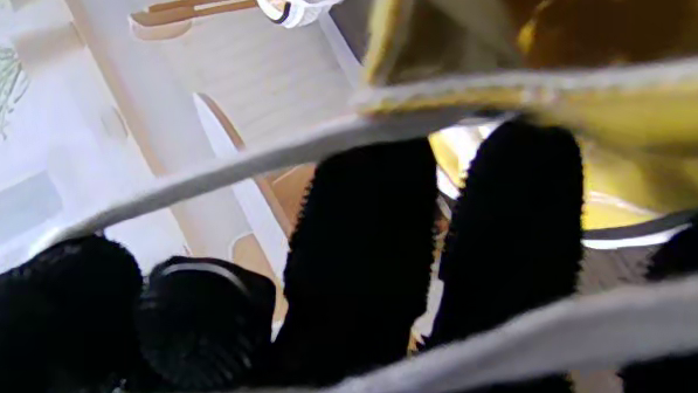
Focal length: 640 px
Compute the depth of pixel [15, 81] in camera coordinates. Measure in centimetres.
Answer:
Approximately 44.5 cm
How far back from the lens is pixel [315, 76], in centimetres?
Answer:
Approximately 45.6 cm
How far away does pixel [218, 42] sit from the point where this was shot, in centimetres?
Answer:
Approximately 46.2 cm
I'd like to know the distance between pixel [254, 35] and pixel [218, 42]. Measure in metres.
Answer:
Approximately 0.027 m
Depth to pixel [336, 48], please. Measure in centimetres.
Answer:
Approximately 45.8 cm
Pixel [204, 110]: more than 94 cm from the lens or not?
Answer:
No
